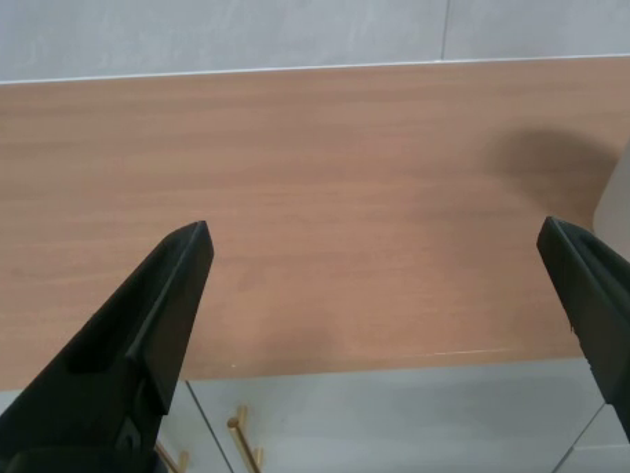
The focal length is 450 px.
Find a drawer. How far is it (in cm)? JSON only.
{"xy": [485, 422], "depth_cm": 45.9}
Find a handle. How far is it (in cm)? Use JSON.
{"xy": [252, 455], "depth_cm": 46.4}
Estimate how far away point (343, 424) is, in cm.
42.6
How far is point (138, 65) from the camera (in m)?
0.746
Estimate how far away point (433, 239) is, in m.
0.447
